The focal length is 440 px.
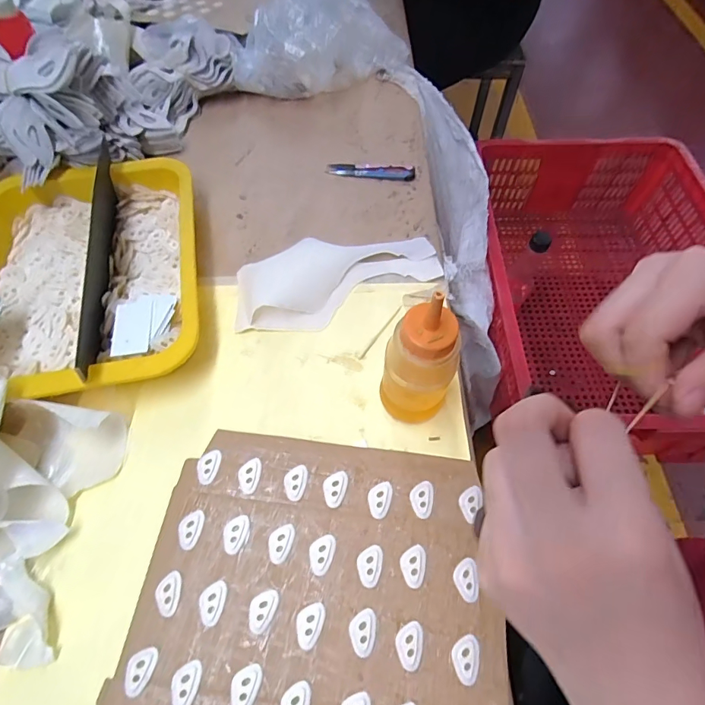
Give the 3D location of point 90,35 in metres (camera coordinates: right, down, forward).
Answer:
(-0.361, -0.438, 0.602)

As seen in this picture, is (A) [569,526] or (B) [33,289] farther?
(B) [33,289]

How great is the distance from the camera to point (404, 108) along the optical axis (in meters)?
0.544

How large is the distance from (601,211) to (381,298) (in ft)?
2.610

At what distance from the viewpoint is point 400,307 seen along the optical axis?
40.0 centimetres

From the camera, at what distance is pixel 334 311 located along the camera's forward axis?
397 mm

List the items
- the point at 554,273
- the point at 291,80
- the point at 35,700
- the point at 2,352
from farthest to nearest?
the point at 554,273 → the point at 291,80 → the point at 2,352 → the point at 35,700

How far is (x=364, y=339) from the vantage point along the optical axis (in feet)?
1.266

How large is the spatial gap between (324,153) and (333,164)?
2.1 cm

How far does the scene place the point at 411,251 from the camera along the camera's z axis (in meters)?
0.433

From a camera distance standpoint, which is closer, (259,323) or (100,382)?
(100,382)

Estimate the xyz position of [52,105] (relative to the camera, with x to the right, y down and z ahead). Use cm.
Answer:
(-27.5, -22.6, 39.9)

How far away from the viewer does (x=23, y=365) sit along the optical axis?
0.354 metres

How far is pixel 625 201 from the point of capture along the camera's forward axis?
0.942m

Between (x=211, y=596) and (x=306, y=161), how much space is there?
43.3 cm

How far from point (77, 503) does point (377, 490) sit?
0.218 meters

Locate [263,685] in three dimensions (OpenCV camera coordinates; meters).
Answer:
(-0.054, 0.202, 0.265)

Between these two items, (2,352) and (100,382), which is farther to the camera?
(2,352)

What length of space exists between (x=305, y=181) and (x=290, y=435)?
292 millimetres

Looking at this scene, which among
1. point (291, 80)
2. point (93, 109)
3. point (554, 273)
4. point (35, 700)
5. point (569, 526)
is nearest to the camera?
point (569, 526)

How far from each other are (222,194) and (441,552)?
40.8cm

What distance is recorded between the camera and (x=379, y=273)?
1.380 feet

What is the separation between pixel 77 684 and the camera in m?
0.265
